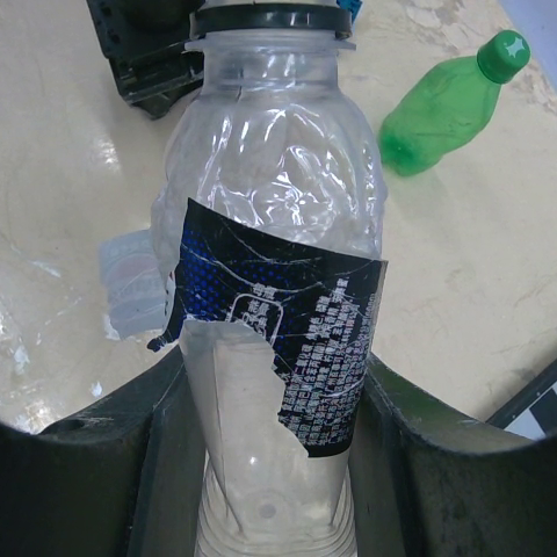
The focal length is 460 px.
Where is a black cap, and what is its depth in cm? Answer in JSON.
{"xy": [301, 17], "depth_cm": 7.5}
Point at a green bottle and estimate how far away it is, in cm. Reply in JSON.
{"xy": [446, 110], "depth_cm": 35.9}
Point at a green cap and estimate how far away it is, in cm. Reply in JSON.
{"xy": [505, 55], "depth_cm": 30.7}
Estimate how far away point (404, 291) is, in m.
0.429
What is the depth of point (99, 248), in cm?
36.5
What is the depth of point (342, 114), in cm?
8.1
